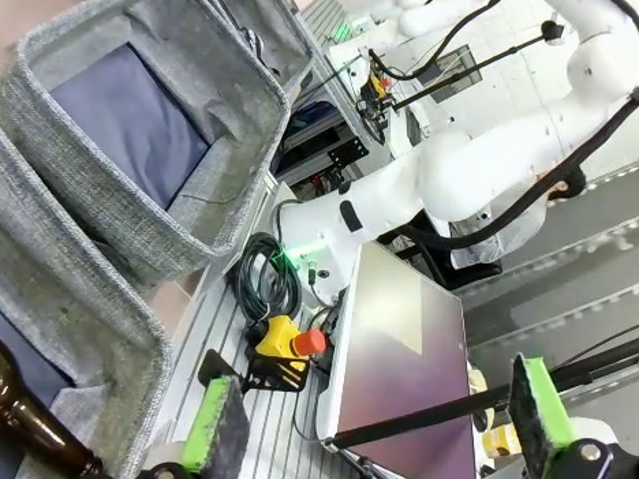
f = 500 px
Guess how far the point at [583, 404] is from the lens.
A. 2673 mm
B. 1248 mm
A. 2673 mm
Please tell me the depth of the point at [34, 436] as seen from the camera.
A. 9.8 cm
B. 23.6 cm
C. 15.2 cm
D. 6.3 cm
B. 23.6 cm
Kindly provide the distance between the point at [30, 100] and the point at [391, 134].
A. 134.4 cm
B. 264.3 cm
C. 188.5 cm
C. 188.5 cm
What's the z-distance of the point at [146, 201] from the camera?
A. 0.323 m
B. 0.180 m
A. 0.323 m
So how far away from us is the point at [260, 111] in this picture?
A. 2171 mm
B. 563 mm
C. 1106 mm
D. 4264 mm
B. 563 mm
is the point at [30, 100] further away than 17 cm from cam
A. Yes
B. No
A. Yes
